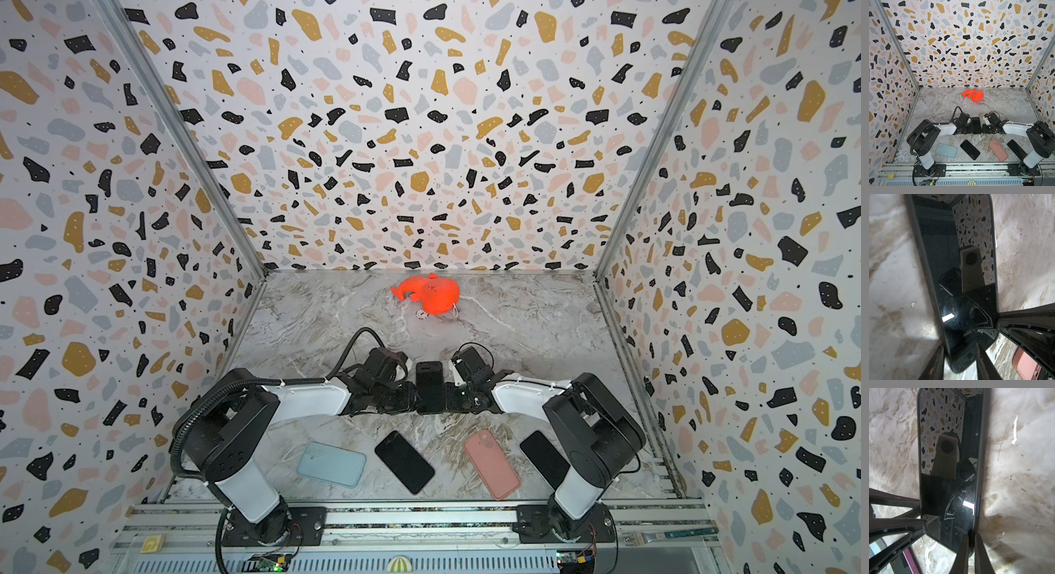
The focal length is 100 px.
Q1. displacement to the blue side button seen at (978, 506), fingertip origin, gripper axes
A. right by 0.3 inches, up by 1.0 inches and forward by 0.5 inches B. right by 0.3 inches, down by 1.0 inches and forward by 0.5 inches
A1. A. right by 0.3 inches, up by 1.0 inches and forward by 0.5 inches

